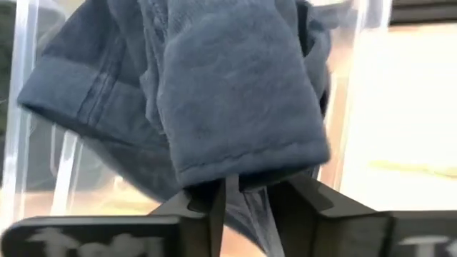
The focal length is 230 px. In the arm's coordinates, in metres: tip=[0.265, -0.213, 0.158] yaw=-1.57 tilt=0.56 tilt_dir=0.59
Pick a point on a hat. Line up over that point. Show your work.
Hat: at (236, 93)
Where the gripper would land: (250, 167)
Error right in the image ≈ 0.004 m
Error up in the image ≈ 0.027 m
Image right, in the arm's axes = (cos(yaw), sin(yaw)) = (cos(-1.57), sin(-1.57)) = (0.001, -1.000)
Image up, in the arm's axes = (-sin(yaw), cos(yaw)) = (1.000, 0.001)
Move = error right × image right + error up × image up = 0.004 × (0.001, -1.000) + 0.027 × (1.000, 0.001) = (0.027, -0.004) m
New position = tip + move = (0.265, -0.213) + (0.027, -0.004) = (0.292, -0.217) m
Distance to move = √(0.027² + (-0.004)²) = 0.027 m
Lined up before moving (within 0.02 m)? 0.027 ≥ 0.02, so no
